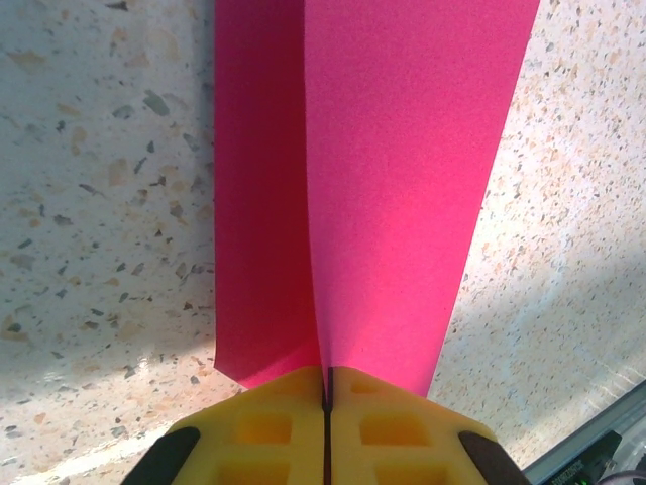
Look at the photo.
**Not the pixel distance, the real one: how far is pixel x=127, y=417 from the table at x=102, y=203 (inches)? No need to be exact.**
2 inches

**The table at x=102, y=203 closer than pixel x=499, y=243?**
yep

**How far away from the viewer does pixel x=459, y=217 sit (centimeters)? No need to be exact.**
13 centimeters

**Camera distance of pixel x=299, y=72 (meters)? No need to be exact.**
0.08 meters

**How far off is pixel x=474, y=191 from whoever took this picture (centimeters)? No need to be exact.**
13 centimeters

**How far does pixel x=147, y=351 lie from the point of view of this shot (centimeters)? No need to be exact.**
9 centimeters

